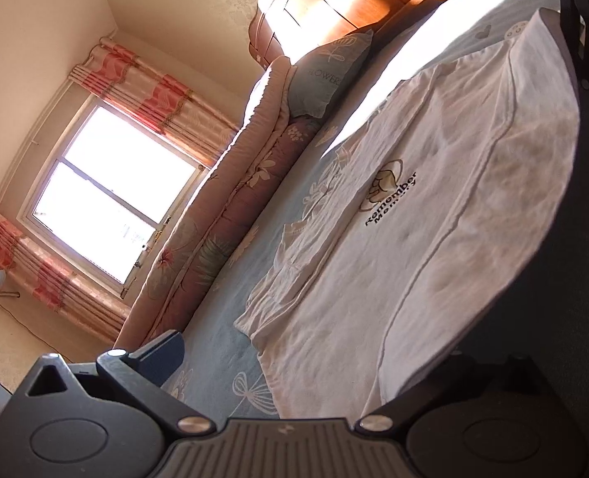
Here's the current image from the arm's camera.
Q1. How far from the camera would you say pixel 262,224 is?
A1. 0.868 meters.

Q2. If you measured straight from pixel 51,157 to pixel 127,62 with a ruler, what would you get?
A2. 1.124 meters.

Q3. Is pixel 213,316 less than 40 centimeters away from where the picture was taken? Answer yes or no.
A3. No.

